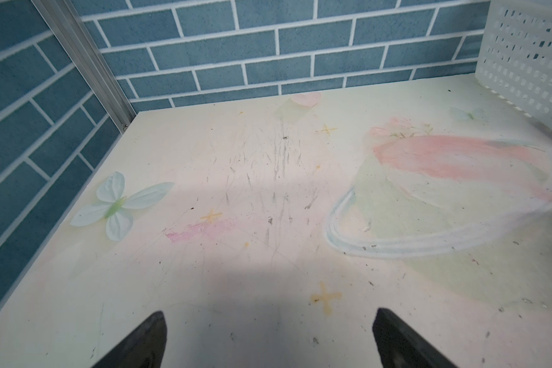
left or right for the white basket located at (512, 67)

right

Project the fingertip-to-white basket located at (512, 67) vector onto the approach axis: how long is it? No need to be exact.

253 millimeters

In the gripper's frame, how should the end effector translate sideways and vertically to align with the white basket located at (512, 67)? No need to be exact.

319 millimeters right, then 104 millimeters up

